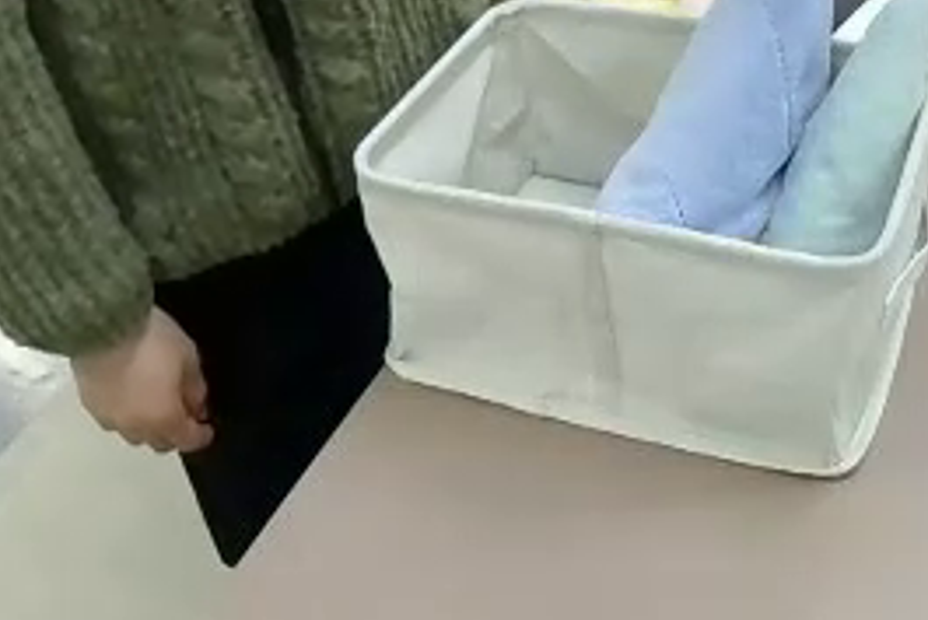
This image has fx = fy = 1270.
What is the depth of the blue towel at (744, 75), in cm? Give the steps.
Real span ≈ 7.5 cm
Edge pixels: (690, 44), (812, 114)
Span in pixels = sqrt((812 - 690)^2 + (114 - 44)^2) = 141 px
Distance from the camera = focal length * real span / span in pixels = 1270 * 7.5 / 141 = 67.6 cm
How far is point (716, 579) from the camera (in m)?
0.610
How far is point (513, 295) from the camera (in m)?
0.653
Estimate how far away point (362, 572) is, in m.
0.617
